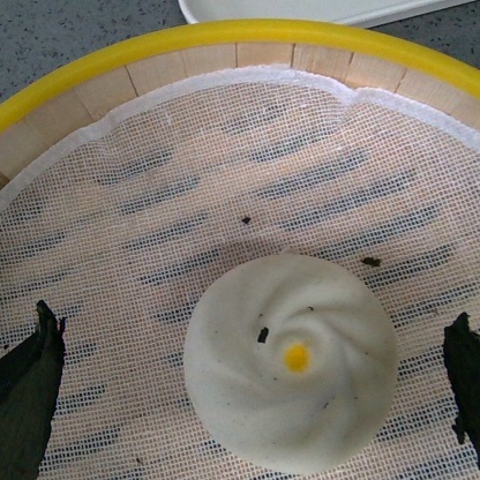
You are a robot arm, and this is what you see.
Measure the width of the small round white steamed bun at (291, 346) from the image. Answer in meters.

About 0.053 meters.

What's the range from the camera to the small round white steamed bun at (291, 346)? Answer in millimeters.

About 107 millimeters.

